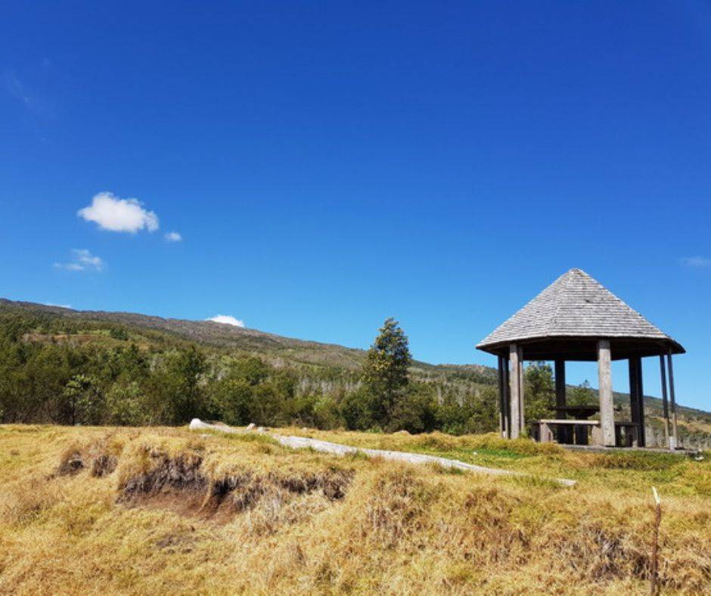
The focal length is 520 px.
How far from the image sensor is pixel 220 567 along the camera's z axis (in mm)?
6957

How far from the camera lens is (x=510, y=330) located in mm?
16391

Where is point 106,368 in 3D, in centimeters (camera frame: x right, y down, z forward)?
(-1908, 541, 3975)

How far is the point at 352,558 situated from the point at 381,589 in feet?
2.16

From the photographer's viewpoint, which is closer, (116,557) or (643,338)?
(116,557)

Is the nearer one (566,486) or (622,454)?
(566,486)

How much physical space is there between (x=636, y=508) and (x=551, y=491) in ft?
4.02

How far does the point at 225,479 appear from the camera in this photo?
8.95 m

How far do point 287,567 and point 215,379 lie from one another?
183 feet

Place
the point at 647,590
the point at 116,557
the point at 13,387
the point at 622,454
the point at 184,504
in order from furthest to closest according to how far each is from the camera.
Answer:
the point at 13,387
the point at 622,454
the point at 184,504
the point at 116,557
the point at 647,590

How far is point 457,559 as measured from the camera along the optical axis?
20.5ft

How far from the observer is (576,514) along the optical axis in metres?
6.20

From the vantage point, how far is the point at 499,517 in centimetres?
652

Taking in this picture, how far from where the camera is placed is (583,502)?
251 inches

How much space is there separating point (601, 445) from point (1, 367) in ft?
119

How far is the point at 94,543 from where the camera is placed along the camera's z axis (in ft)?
25.6

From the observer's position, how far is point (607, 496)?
21.3 ft

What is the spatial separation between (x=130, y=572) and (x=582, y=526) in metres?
5.77

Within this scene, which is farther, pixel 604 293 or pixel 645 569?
pixel 604 293

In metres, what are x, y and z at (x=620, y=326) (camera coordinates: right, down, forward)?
(7.52, 0.80, 14.73)

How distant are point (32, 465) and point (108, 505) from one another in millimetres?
4392

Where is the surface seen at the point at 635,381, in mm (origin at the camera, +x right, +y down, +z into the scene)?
(9479, 2827, 17562)

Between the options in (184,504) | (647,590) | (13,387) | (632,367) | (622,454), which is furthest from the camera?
(13,387)
